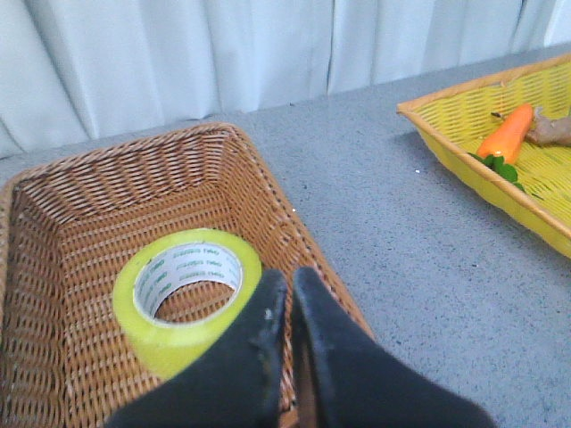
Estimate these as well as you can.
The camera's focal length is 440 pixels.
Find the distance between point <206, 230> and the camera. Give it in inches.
14.4in
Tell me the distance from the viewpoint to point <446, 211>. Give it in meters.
0.472m
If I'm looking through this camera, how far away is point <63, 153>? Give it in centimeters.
56.2cm
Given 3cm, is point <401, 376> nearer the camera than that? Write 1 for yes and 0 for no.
0
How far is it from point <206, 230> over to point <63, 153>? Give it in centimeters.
30.3cm
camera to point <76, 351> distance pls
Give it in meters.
0.346m
